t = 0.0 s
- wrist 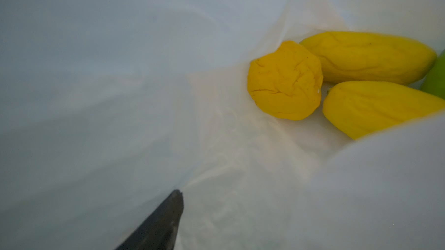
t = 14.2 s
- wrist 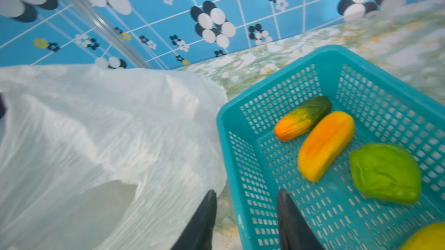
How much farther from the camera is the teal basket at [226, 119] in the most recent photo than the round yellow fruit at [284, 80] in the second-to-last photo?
164 mm
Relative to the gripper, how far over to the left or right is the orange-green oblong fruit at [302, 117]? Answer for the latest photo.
right by 111 mm
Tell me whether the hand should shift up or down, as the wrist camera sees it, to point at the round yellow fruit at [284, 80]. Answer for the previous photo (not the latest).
up
